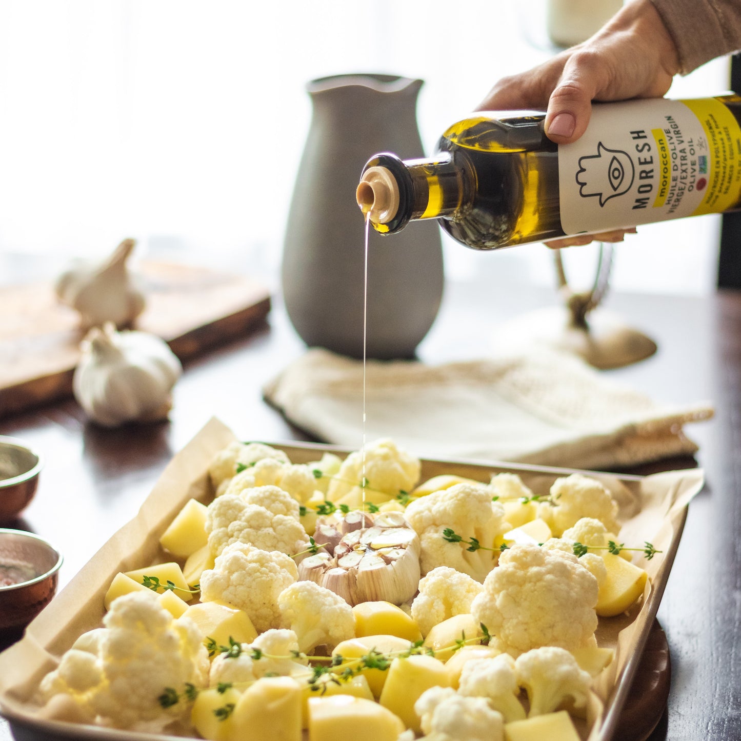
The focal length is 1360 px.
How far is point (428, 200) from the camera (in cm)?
64.9
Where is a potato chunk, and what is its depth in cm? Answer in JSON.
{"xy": [411, 685], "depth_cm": 56.6}
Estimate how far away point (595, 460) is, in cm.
86.5
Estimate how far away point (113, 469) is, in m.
0.85
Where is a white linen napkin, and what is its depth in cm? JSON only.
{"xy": [485, 411], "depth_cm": 96.1}
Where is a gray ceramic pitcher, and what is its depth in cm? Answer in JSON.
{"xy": [342, 226], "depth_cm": 96.7}
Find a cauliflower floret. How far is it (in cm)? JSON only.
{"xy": [133, 665], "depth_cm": 54.9}
